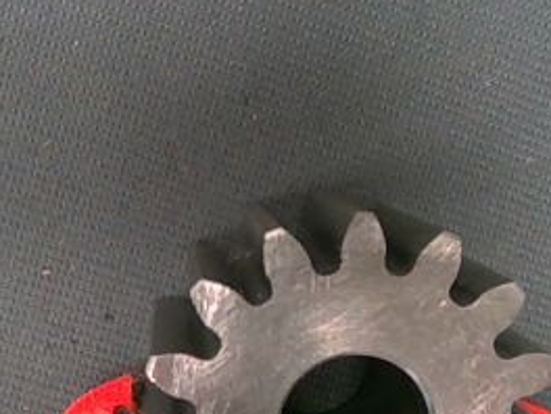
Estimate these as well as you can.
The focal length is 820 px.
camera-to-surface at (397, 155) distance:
4.0 inches
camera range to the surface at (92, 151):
3.8 inches
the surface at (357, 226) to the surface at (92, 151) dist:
1.4 inches
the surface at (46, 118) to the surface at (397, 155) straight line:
1.7 inches
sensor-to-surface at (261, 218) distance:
3.8 inches
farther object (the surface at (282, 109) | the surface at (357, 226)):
the surface at (282, 109)
